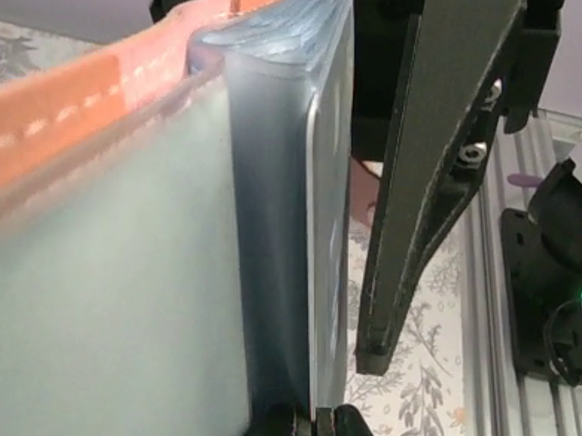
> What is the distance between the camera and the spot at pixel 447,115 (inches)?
Seen from the camera, the spot at pixel 447,115 lies at a depth of 5.0 inches.
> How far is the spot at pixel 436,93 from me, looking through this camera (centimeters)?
The camera sees the spot at pixel 436,93 at a depth of 12.7 centimeters.
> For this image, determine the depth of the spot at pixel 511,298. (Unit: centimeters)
Seen from the camera, the spot at pixel 511,298 lies at a depth of 60.3 centimeters.
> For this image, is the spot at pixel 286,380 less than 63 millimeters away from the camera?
No
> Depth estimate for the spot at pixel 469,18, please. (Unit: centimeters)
The estimated depth of the spot at pixel 469,18 from the camera is 13.0 centimeters.
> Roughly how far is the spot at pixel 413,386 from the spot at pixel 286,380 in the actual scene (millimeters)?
The distance of the spot at pixel 413,386 from the spot at pixel 286,380 is about 462 millimeters.
